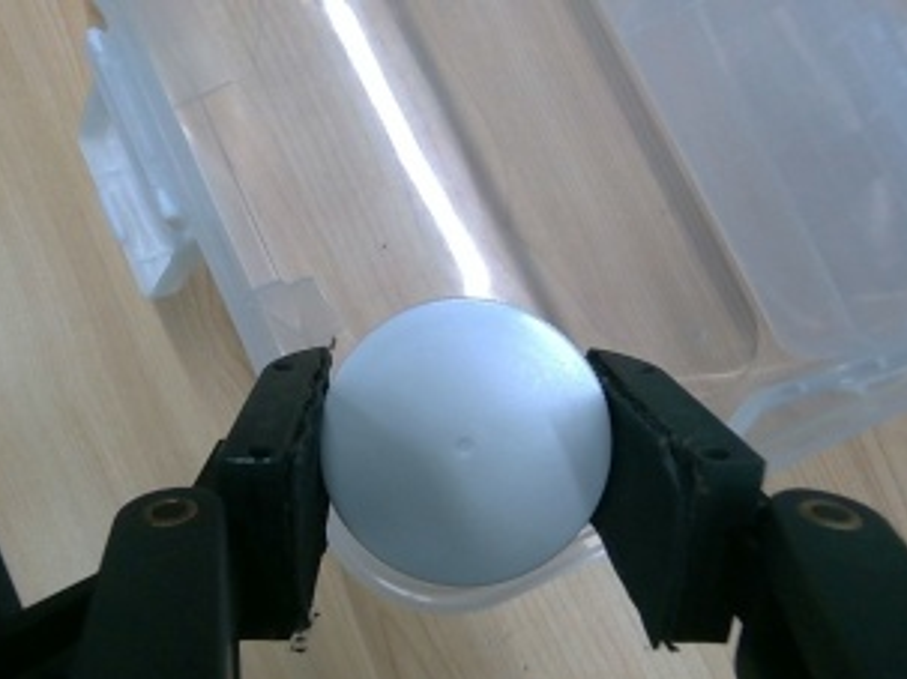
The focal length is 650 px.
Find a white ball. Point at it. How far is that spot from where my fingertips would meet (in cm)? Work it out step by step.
Where the fingertips would meet: at (451, 396), depth ≈ 11.2 cm
White ball: at (465, 423), depth ≈ 8.3 cm
Forward = object depth - fingertip depth = 8.3 - 11.2 = -2.9 cm
Right of the fingertips ≈ 0.0 cm
Down from the fingertips ≈ 0.2 cm
Straight-line distance = √(forward² + right² + down²) = √((-2.9)² + 0.0² + 0.2²) = 2.9 cm
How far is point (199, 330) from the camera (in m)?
0.275
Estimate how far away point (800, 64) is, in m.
0.283
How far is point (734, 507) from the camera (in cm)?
7.0
